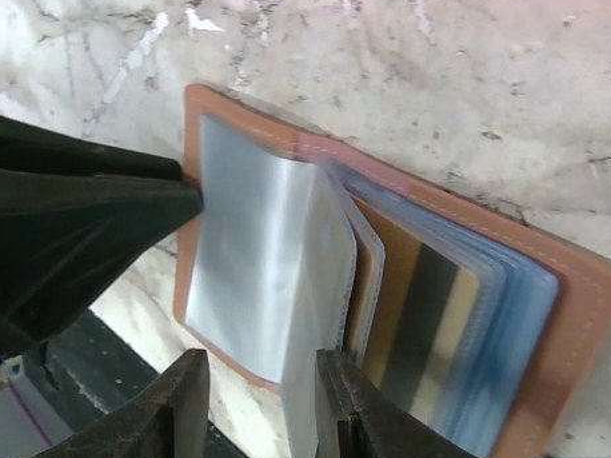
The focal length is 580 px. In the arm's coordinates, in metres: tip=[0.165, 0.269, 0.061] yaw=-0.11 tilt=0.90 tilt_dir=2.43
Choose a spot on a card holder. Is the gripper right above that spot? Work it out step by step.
Card holder: at (562, 298)
Where the gripper would land: (333, 325)
Offset right in the image: about 0.054 m
Offset up in the image: about 0.020 m
Image right, in the arm's axes = (cos(yaw), sin(yaw)) = (cos(-0.11), sin(-0.11)) = (0.994, -0.110)
Image up, in the arm's axes = (-sin(yaw), cos(yaw)) = (0.110, 0.994)
Move = offset right * image right + offset up * image up = 0.054 * (0.994, -0.110) + 0.020 * (0.110, 0.994) = (0.056, 0.014) m
Goal = tip + move = (0.165, 0.269) + (0.056, 0.014) = (0.221, 0.283) m
Length of the move = sqrt(0.056^2 + 0.014^2) = 0.058 m
Lined up (within 0.02 m)? 0.058 >= 0.02, so no
